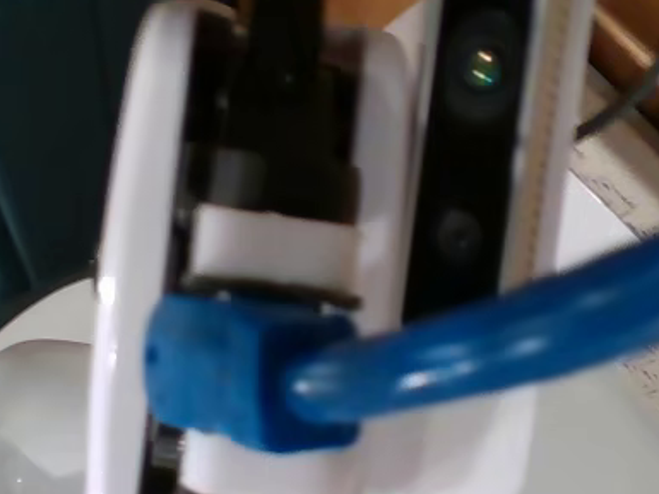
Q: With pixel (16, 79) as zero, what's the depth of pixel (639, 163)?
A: -93 centimeters.
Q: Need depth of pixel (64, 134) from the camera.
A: 268 centimeters.
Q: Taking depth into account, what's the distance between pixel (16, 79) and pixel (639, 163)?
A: 149 centimeters.
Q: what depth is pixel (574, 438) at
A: 172 centimeters.
